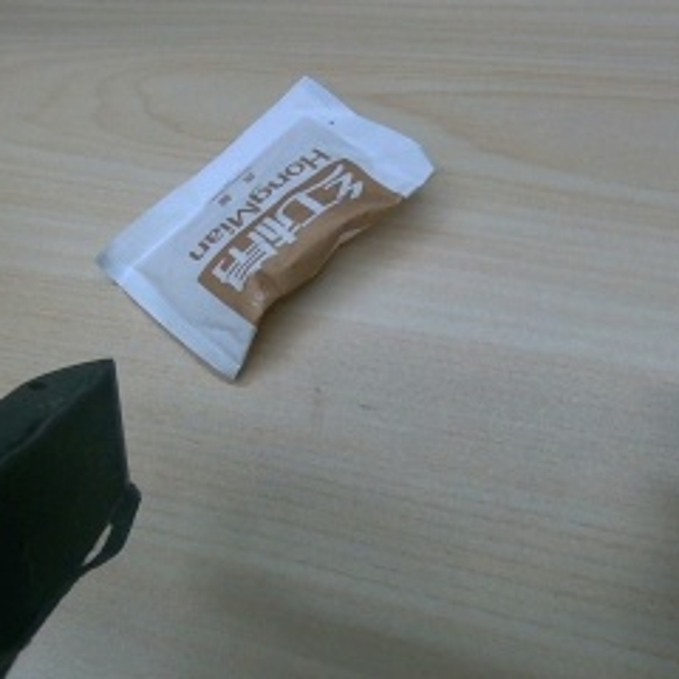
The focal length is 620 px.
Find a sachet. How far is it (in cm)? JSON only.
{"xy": [261, 239], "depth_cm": 12.6}
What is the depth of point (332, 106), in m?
0.15
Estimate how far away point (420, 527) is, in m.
0.10
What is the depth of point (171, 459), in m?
0.12
